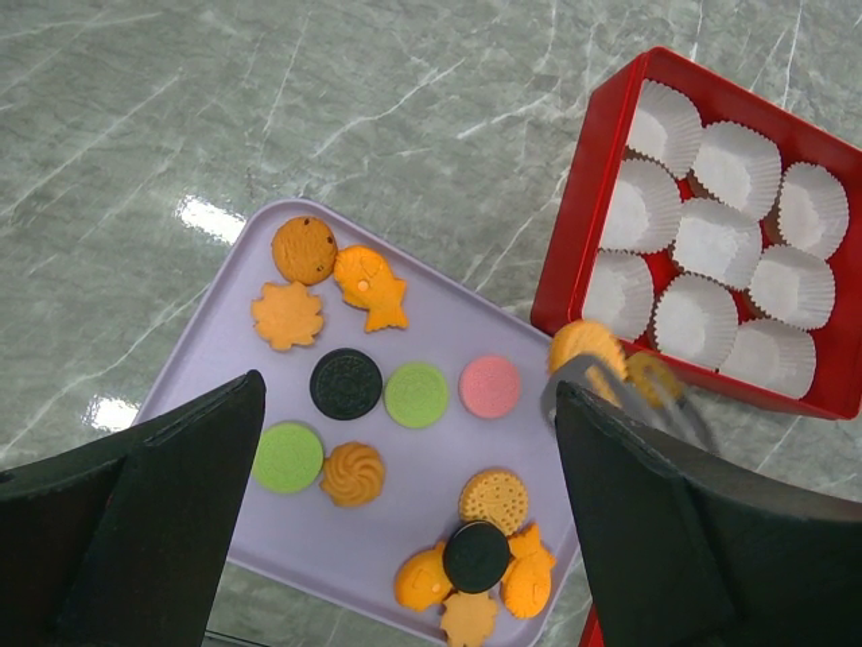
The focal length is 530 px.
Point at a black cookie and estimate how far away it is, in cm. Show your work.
Position in the image: (345, 384)
Edges: (310, 384), (381, 384)
Apparent span = 381 - 310 = 71 px
Actual span ~ 4.5 cm
Depth = focal length * actual span / apparent span = 530 * 4.5 / 71 = 33.6 cm
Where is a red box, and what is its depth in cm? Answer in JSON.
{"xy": [833, 396], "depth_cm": 40.4}
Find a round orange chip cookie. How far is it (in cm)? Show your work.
Position in the image: (303, 243)
Edges: (289, 220), (320, 280)
Apparent span = sqrt((320 - 289)**2 + (280 - 220)**2) = 68 px
Actual span ~ 4.2 cm
Depth = focal length * actual span / apparent span = 530 * 4.2 / 68 = 32.7 cm
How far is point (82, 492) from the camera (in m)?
0.072
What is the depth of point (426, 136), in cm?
36.7
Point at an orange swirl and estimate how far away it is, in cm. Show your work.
Position in the image: (354, 471)
Edges: (352, 442), (352, 506)
Apparent span = 506 - 442 = 64 px
Actual span ~ 4.0 cm
Depth = focal length * actual span / apparent span = 530 * 4.0 / 64 = 33.1 cm
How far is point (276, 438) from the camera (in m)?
0.329
